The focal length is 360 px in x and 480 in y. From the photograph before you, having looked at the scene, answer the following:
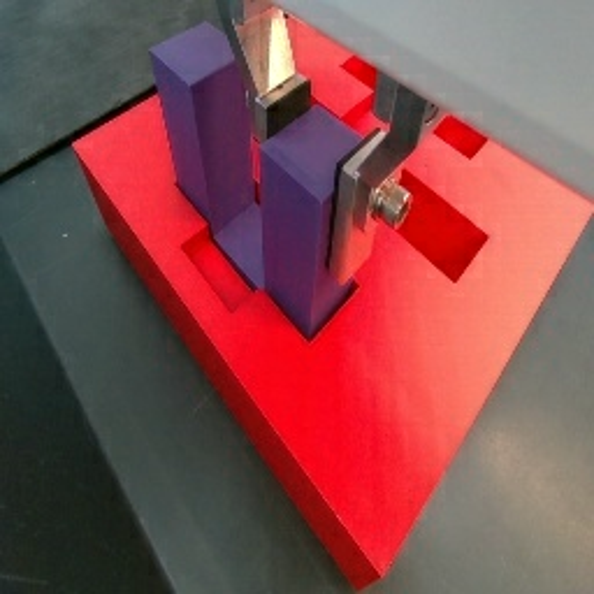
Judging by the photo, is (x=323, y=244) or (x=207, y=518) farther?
(x=207, y=518)

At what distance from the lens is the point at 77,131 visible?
0.976 feet

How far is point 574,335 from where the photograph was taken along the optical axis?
22.2cm

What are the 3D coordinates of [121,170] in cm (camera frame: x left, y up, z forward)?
(9.4, 5.4, 20.2)

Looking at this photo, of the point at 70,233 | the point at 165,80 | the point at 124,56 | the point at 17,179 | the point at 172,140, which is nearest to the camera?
the point at 165,80

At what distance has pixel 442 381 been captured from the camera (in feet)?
0.487

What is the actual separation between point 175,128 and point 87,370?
0.376 feet

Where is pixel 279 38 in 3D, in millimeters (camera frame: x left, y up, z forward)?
(4, 68, 125)

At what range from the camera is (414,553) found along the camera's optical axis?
6.60 inches

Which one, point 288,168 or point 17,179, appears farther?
point 17,179

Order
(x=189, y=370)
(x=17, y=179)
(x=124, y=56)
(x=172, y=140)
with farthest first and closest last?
1. (x=124, y=56)
2. (x=17, y=179)
3. (x=189, y=370)
4. (x=172, y=140)

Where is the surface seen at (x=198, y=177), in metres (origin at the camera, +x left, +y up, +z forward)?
(0.044, 0.044, 0.175)

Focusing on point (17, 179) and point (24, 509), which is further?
point (17, 179)

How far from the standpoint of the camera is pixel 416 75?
0.071 metres

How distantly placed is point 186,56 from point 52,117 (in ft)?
0.652

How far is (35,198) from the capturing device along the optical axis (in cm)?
26.7

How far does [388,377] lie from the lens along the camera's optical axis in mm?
149

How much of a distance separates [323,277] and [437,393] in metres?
0.058

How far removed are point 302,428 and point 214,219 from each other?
0.095m

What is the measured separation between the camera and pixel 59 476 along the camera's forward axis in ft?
0.476

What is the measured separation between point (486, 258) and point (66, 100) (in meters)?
0.316

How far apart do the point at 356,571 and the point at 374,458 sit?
0.035 metres

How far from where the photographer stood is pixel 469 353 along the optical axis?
154 millimetres
